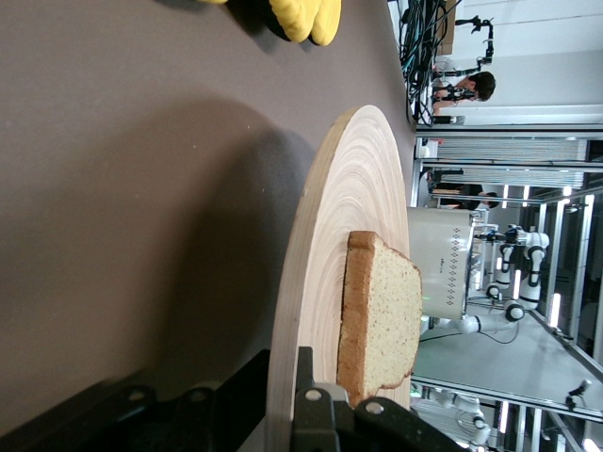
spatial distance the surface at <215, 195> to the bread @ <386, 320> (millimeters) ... 147
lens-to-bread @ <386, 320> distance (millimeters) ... 249
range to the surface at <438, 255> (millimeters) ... 782
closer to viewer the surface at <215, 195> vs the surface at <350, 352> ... surface at <215, 195>
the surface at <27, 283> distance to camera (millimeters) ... 96
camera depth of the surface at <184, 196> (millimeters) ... 152
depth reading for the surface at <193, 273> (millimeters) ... 160
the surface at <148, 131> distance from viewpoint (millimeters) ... 132
